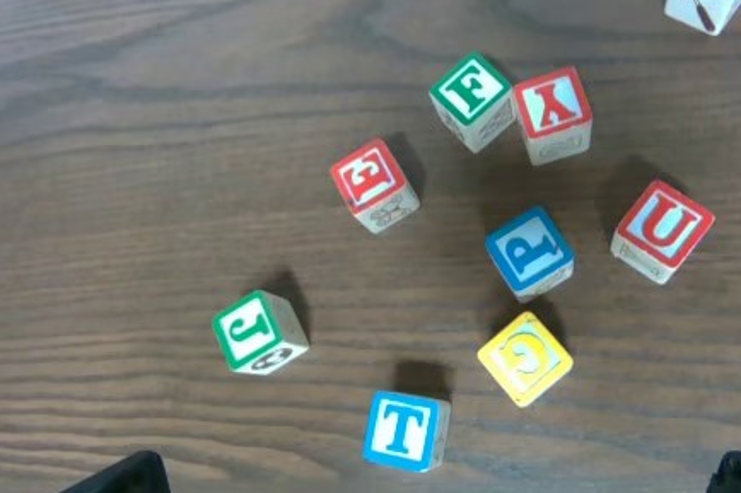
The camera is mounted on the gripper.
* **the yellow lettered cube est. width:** 3.0 cm.
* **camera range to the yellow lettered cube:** 23.5 cm.
